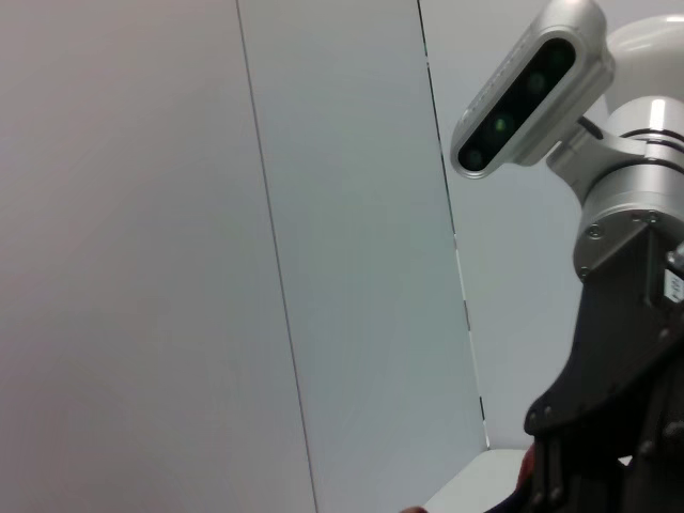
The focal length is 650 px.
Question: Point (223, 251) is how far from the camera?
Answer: About 58.6 cm from the camera.

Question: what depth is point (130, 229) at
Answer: Maybe 51.1 cm.

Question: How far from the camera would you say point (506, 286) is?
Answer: Depth: 91.4 cm.

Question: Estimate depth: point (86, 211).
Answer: About 48.2 cm.

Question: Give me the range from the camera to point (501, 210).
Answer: 90.0 cm, roughly.

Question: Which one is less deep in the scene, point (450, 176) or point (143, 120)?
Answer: Point (143, 120) is closer.

